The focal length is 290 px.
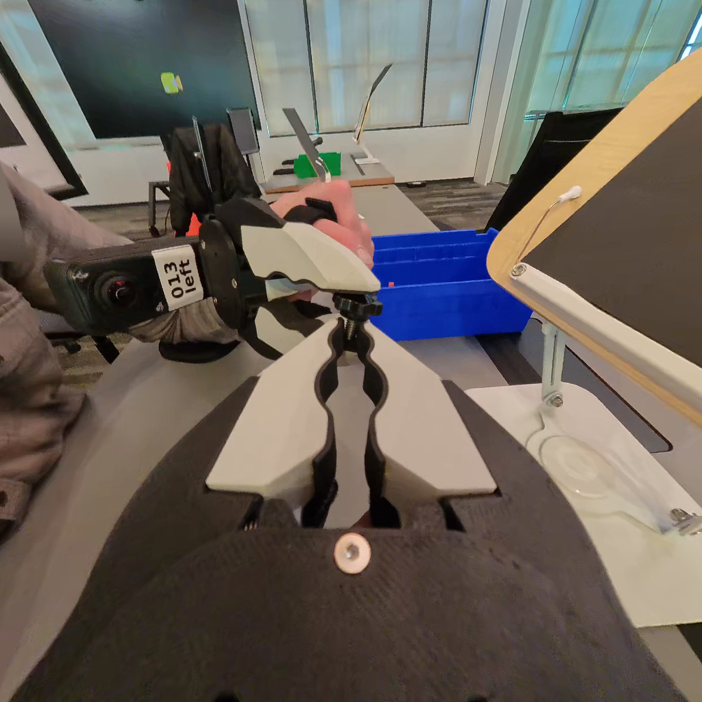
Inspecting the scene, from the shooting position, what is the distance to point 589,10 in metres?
3.70

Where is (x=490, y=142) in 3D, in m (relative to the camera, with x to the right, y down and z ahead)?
(2.053, -3.073, 4.347)

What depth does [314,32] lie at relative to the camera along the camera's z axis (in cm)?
373.4

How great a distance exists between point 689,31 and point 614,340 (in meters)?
7.09

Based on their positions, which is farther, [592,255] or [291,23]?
[291,23]

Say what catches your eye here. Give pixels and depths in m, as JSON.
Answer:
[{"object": "large dark screen", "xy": [133, 64], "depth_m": 2.708}, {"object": "matching white label", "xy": [180, 279], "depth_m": 0.200}]

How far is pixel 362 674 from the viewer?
3.8 cm

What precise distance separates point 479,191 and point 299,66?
9.738ft

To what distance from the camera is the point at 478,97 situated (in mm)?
4222

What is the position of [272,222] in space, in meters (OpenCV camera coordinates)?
(-0.038, -0.062, 0.143)

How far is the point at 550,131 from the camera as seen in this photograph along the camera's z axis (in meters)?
0.86

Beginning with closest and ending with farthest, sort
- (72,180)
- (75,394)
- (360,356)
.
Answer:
(360,356) < (75,394) < (72,180)

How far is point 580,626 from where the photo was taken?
42 millimetres

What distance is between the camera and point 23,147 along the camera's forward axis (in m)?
0.54

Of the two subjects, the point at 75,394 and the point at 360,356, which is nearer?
the point at 360,356

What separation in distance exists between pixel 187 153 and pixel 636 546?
2545 millimetres

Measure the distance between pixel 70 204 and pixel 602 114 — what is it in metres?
6.08

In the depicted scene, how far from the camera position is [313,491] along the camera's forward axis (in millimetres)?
73
